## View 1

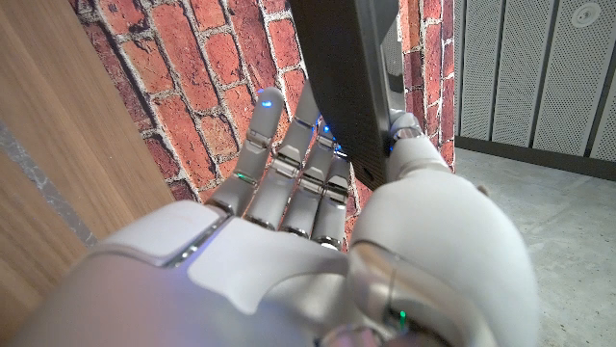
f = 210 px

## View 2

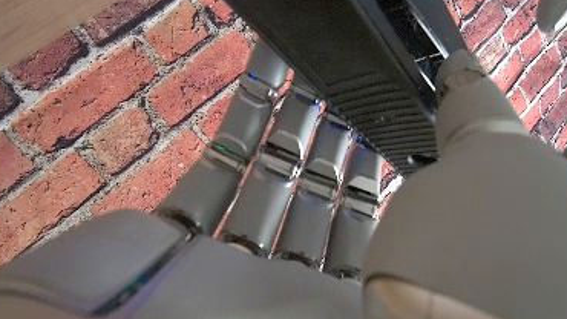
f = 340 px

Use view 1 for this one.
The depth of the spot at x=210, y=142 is 490 mm.
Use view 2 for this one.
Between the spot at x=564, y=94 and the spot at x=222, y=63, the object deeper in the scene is the spot at x=564, y=94.
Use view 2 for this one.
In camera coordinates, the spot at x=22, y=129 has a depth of 500 mm.
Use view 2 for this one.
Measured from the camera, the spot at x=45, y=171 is 508 mm away.
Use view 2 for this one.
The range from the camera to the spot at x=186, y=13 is 559 mm.
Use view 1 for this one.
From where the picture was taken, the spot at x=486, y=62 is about 1132 mm away.
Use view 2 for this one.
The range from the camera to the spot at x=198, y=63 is 564 mm.
